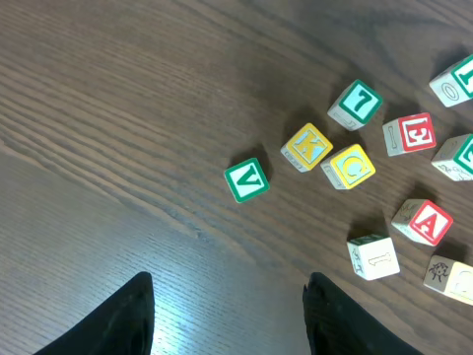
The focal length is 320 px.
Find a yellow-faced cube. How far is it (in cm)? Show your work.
Pixel: (306, 148)
Endpoints: (292, 162), (320, 134)
Apparent size = √((320 − 292)² + (162 − 134)²) = 40 px
True size ≈ 3.4 cm
Distance = focal length × true size ÷ apparent size = 320 × 3.4 ÷ 40 = 27.2 cm
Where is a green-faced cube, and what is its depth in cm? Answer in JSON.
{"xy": [464, 158], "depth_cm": 27.2}
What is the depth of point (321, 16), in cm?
30.9
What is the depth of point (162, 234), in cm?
29.7
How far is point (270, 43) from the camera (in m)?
0.307
